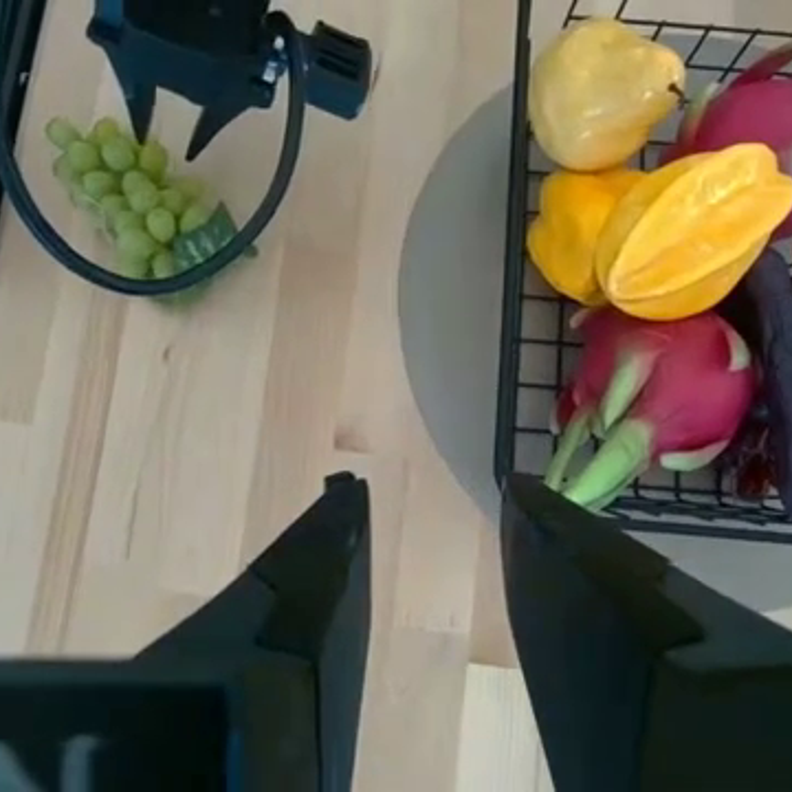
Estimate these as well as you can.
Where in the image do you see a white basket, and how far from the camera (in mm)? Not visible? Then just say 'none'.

none

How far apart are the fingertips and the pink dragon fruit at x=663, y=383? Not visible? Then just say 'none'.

282 millimeters

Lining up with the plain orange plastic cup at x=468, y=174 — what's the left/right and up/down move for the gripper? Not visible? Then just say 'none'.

none

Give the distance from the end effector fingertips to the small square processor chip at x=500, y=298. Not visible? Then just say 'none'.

none

